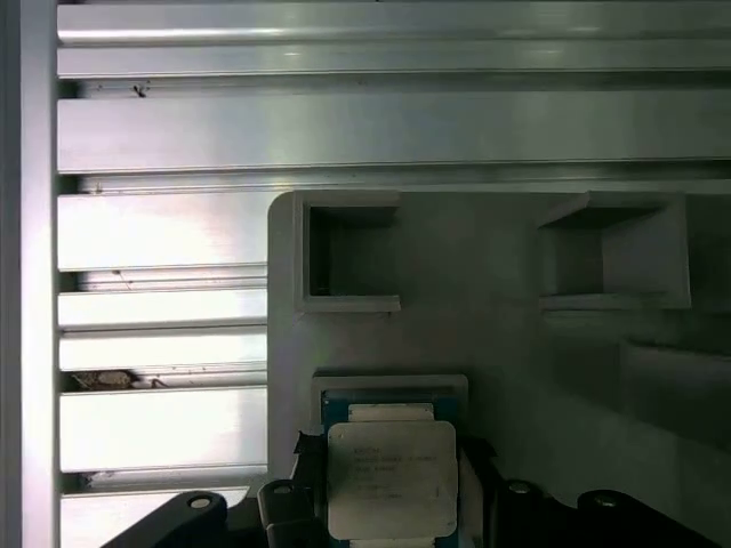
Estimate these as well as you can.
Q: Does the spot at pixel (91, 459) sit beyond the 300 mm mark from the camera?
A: No.
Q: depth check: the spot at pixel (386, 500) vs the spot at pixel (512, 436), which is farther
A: The spot at pixel (512, 436).
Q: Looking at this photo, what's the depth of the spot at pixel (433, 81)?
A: 191 mm.
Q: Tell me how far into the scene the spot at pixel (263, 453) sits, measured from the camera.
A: 180 mm.
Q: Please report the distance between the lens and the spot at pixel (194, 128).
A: 186 mm.
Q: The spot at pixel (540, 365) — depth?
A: 180 mm.
